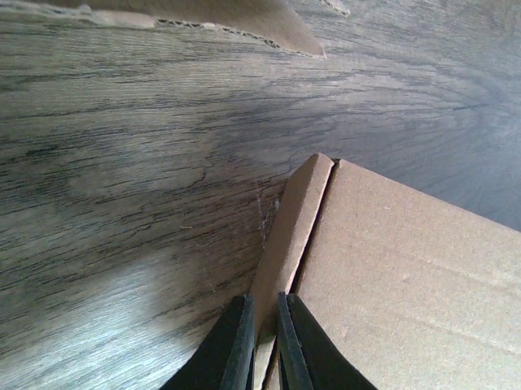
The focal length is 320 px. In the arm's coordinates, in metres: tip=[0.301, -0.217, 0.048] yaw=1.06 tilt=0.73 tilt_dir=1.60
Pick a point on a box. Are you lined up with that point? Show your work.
Box: at (408, 278)
Spot straight below the gripper: (265, 313)
Gap right in the picture: about 0.044 m
Gap up in the picture: about 0.007 m
Picture right, in the arm's axes = (cos(yaw), sin(yaw)) = (cos(1.06), sin(1.06)) = (0.489, 0.872)
Picture up, in the arm's axes = (-sin(yaw), cos(yaw)) = (-0.872, 0.489)
Move = gap right * picture right + gap up * picture up = 0.044 * (0.489, 0.872) + 0.007 * (-0.872, 0.489) = (0.015, 0.042) m
Target = tip + move = (0.301, -0.217) + (0.015, 0.042) = (0.316, -0.175) m
Length of the move = sqrt(0.015^2 + 0.042^2) = 0.045 m
Lined up (within 0.02 m)? 0.045 >= 0.02, so no
